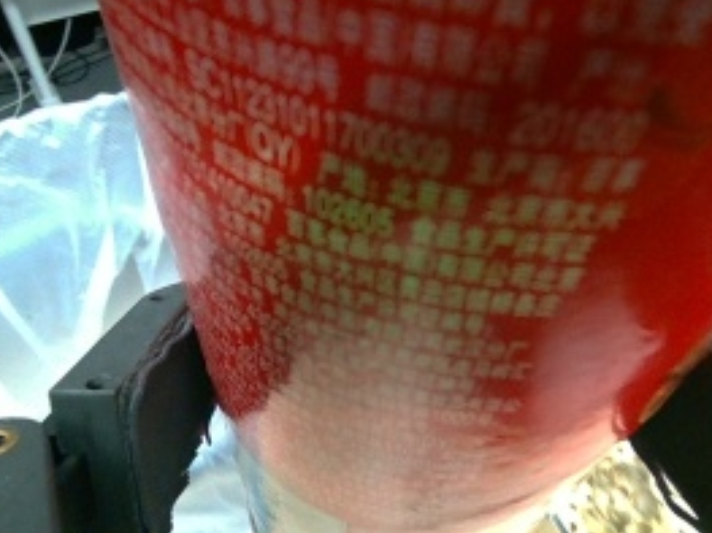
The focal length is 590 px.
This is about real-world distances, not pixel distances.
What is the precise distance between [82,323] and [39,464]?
1.124 ft

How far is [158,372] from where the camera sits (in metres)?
0.076

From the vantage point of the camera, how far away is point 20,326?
34.7 centimetres

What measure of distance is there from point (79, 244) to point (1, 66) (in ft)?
6.301

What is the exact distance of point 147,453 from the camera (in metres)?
0.074

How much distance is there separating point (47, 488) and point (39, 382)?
34.9 centimetres

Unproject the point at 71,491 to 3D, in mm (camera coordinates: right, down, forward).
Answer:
(-33, 26, 68)

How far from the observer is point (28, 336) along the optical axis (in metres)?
0.353

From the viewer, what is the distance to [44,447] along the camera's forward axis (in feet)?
0.214

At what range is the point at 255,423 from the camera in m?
0.072

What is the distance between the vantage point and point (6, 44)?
1.824m

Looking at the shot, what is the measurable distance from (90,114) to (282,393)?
1.013ft

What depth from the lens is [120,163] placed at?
0.342m

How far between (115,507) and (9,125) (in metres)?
0.300

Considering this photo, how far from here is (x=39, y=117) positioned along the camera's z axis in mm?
316

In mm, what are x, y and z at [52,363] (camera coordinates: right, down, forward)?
(-192, 62, 370)

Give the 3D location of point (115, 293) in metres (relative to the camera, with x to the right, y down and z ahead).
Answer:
(-0.156, 0.018, 0.381)
